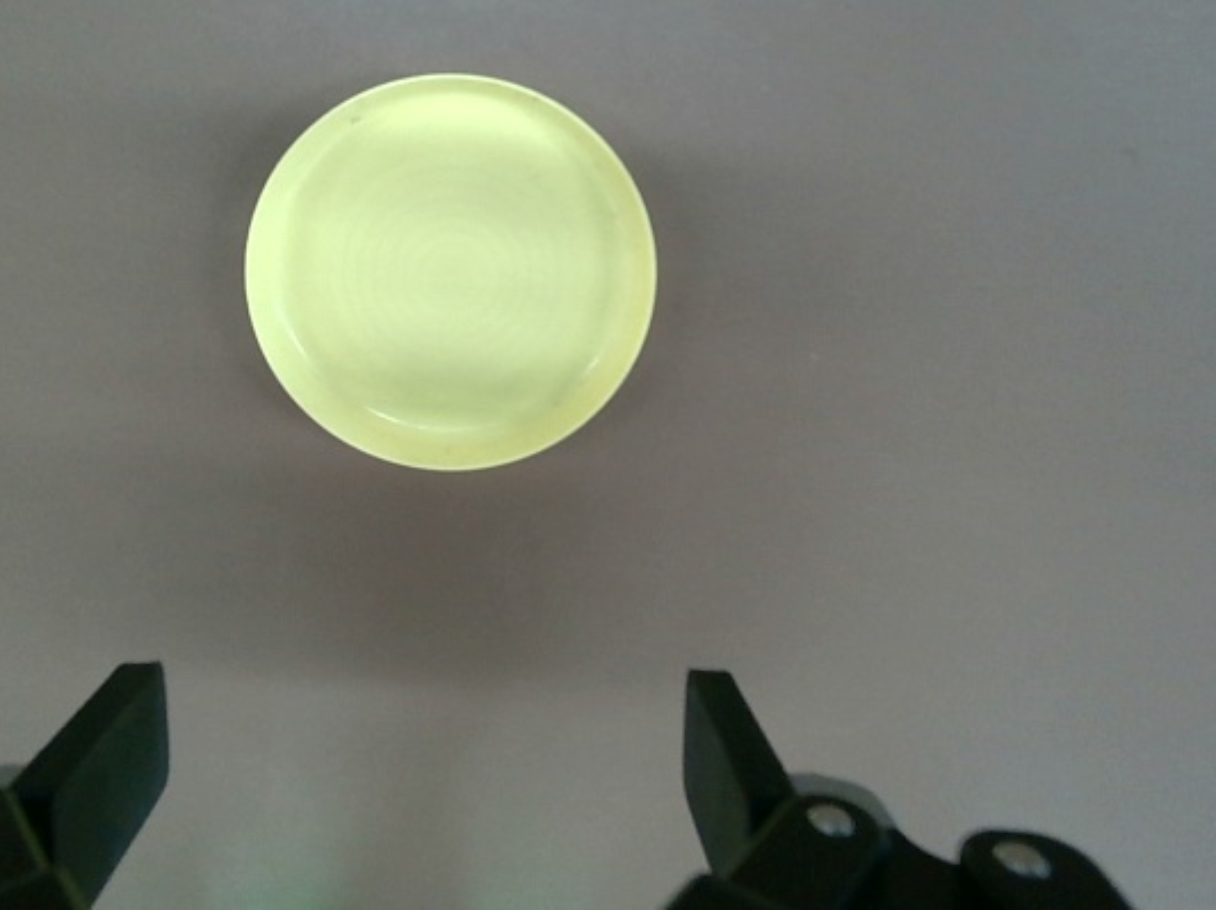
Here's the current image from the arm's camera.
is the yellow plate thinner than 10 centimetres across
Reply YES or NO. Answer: NO
